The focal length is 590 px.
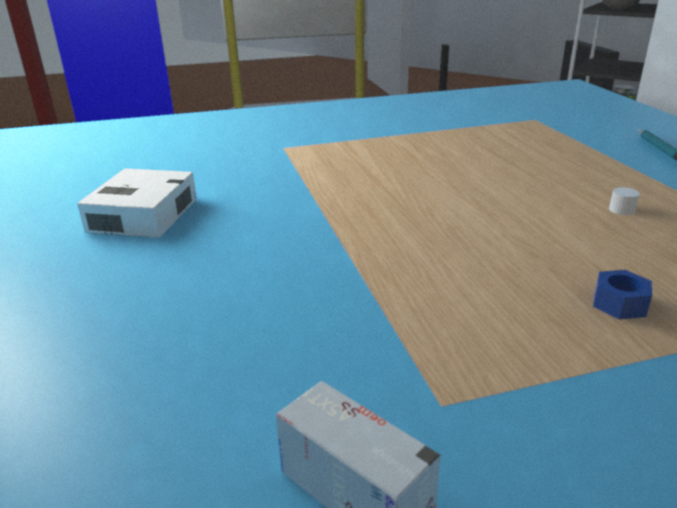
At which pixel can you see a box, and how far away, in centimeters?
(353, 455), 23.9 centimeters

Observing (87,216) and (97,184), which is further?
(97,184)

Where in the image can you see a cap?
(624,201)

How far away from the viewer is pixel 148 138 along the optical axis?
0.72 metres

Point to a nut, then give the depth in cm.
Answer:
(621, 300), 37.1 cm

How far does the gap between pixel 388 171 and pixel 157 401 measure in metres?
0.36

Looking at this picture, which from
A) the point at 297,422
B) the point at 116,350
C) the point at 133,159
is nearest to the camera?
the point at 297,422

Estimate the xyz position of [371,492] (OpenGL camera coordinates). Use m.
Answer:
(0.013, -0.093, -0.230)

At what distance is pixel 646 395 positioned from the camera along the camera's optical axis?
1.043 feet

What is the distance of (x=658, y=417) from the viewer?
0.30 m

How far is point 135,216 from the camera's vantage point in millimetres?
484

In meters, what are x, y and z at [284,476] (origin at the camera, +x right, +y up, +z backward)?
(-0.025, -0.104, -0.277)

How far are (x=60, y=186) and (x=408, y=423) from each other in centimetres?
45.4

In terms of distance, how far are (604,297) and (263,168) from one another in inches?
14.50

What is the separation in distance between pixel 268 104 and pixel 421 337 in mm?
1579

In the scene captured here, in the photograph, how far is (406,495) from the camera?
0.23 m

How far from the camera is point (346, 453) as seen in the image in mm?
240

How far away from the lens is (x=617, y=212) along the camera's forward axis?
51.1cm

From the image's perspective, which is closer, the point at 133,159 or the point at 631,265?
the point at 631,265

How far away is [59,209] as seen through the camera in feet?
1.79
